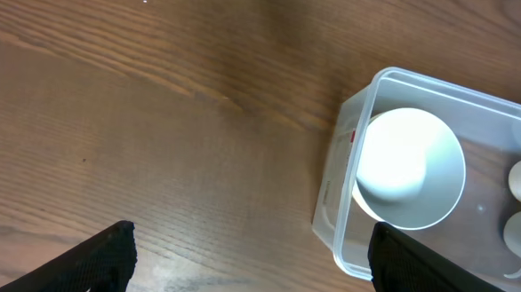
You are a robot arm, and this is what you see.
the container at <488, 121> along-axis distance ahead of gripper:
0.205 metres
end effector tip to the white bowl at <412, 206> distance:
0.278 metres
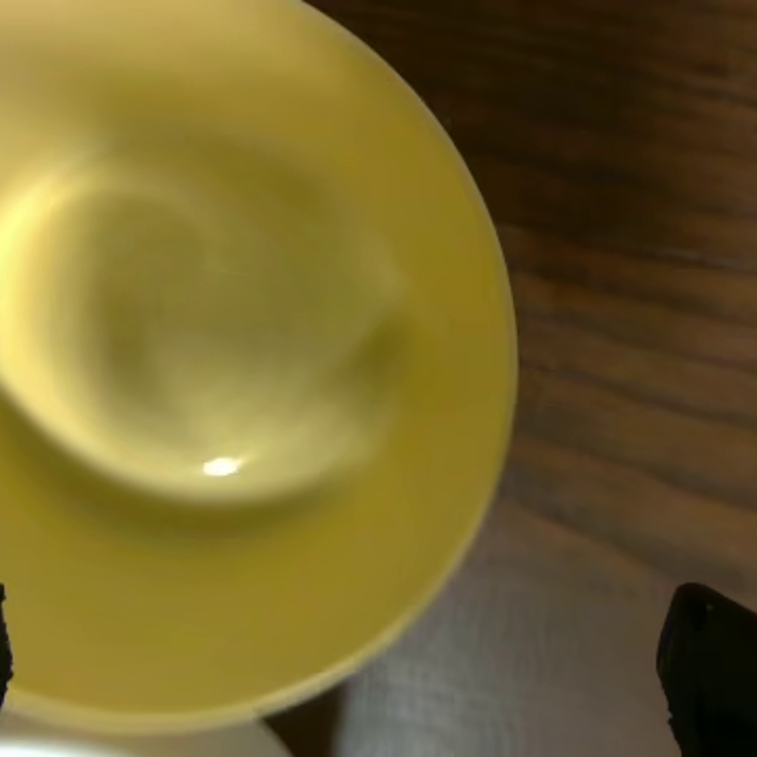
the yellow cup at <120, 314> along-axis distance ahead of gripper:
0.070 metres
